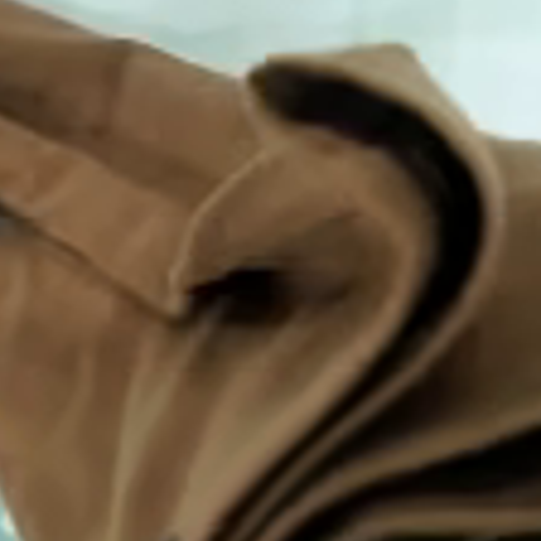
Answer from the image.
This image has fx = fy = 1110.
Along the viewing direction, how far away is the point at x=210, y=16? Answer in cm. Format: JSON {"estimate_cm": 42.5}
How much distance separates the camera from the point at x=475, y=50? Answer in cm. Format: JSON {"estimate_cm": 38.3}
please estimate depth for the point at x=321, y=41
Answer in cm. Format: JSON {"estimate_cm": 40.7}
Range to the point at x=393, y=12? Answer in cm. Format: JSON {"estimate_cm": 39.6}
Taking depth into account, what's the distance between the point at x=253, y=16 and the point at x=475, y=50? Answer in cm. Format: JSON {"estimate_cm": 8.5}
